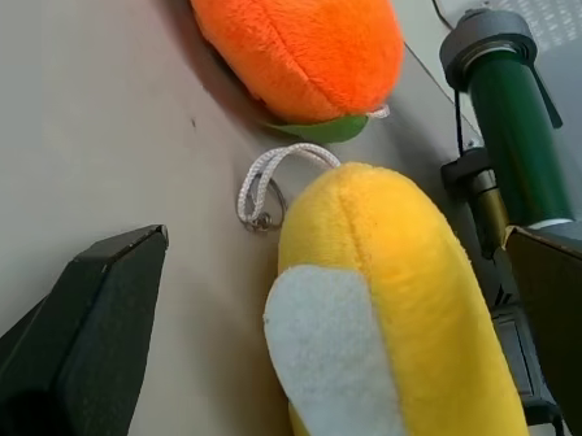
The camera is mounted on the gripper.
Give the depth of the spot at pixel x=467, y=179 relative to the camera. In metres, please. Roughly is fine.
0.29 m

Give the depth of the spot at pixel x=39, y=83 relative to the camera. In metres, please. Roughly is fine.
0.11 m

Give the depth of the spot at pixel x=299, y=109 relative to the camera. In metres, please. Roughly is fine.
0.15 m

Give the depth of the spot at pixel x=178, y=317 relative to the camera. In metres, please. Roughly is fine.
0.11 m

Give the depth of the spot at pixel x=285, y=142 relative to the camera. In metres, please. Roughly is fine.
0.17 m

Give the depth of the spot at pixel x=205, y=348 relative to the camera. In metres, please. Roughly is fine.
0.11 m

What depth does the camera see the spot at pixel x=159, y=162 at? In metres, please. Roughly is fine.
0.13 m

